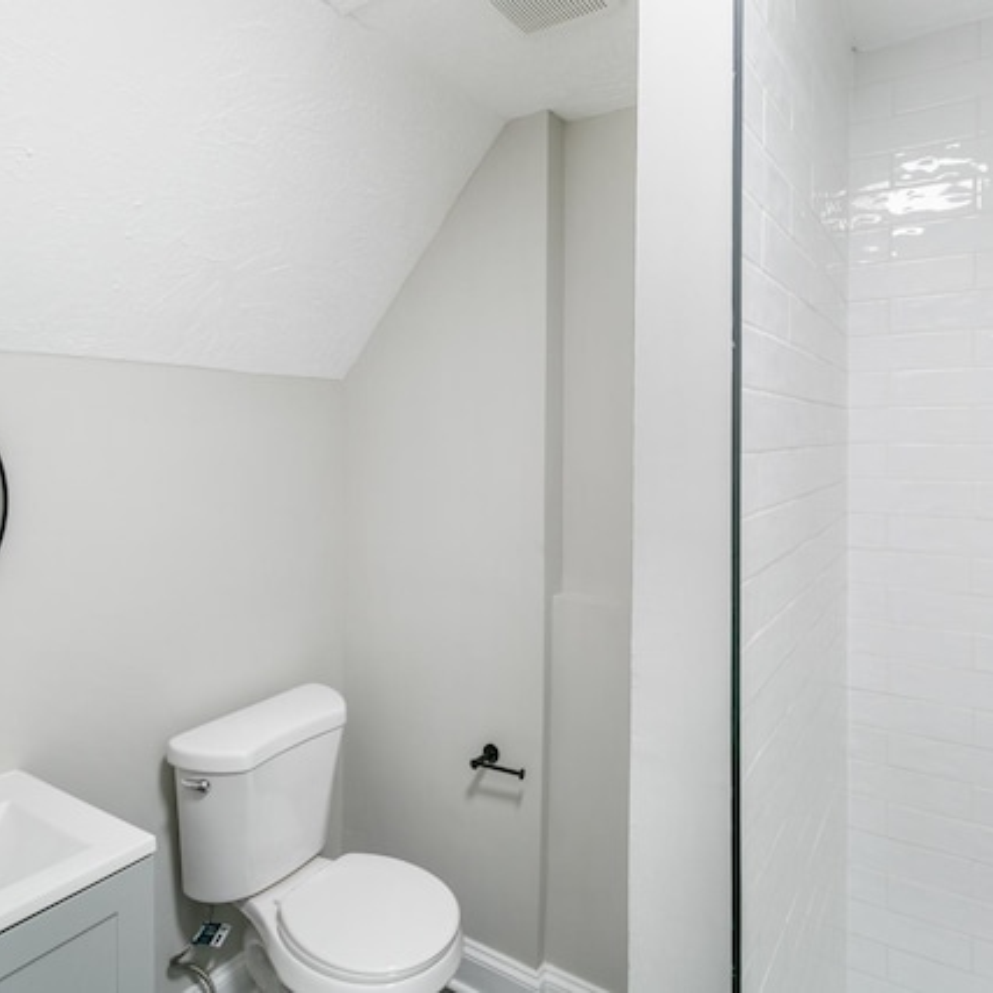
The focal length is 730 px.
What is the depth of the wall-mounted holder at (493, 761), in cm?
190.0
